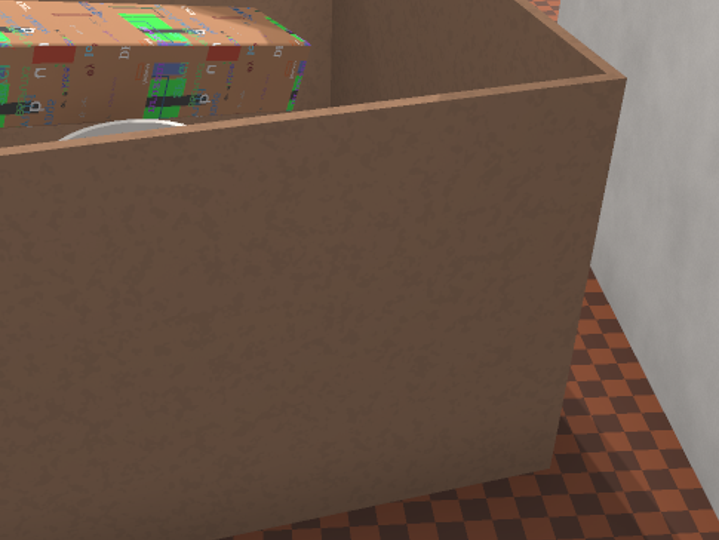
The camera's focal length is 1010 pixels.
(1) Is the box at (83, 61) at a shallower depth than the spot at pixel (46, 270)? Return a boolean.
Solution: False
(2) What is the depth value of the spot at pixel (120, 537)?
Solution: That's 362 millimetres.
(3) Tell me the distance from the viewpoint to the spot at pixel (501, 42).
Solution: Depth: 387 millimetres.
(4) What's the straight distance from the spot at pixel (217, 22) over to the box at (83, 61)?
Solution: It's about 93 millimetres.
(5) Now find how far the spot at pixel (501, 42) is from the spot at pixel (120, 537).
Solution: They're about 231 millimetres apart.
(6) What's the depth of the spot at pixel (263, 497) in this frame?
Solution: Approximately 373 millimetres.
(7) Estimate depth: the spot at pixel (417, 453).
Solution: About 385 millimetres.
